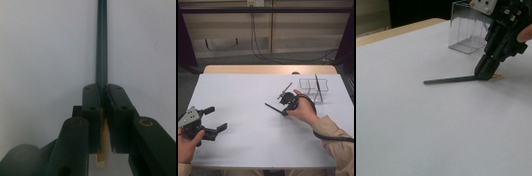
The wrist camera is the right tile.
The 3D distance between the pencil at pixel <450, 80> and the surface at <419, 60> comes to 95 mm.
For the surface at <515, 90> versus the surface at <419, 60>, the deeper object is the surface at <419, 60>.
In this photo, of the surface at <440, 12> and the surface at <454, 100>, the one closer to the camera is the surface at <454, 100>.
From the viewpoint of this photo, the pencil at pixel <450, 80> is 355 mm away.
